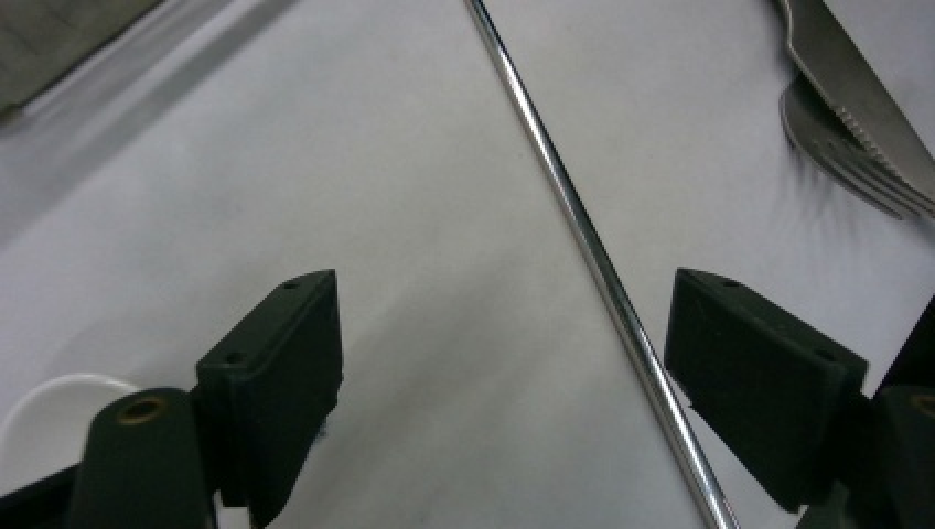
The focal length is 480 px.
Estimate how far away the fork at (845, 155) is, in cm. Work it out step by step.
True size ~ 5.9 cm
Opposite edges: (783, 94), (907, 217)
Size in pixels = sqrt((907 - 783)**2 + (217 - 94)**2) = 175 px
Depth = focal length * true size / size in pixels = 480 * 5.9 / 175 = 16.2 cm
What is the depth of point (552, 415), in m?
0.139
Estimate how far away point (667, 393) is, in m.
0.144
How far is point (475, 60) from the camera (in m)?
0.154
